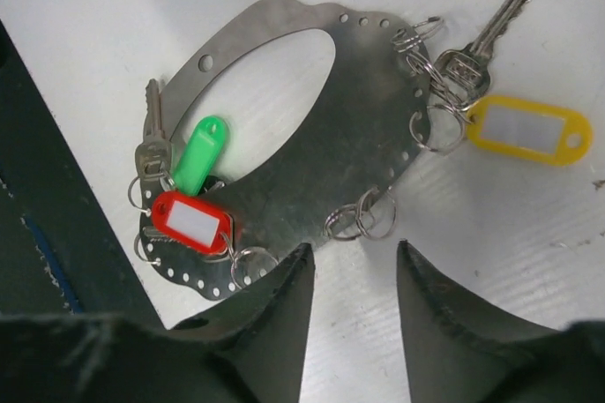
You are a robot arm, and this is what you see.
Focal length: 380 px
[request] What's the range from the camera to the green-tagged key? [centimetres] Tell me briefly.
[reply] The green-tagged key sits 19.2 centimetres from the camera.
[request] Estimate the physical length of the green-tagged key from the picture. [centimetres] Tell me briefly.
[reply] Taking its longest dimension, the green-tagged key measures about 4.3 centimetres.
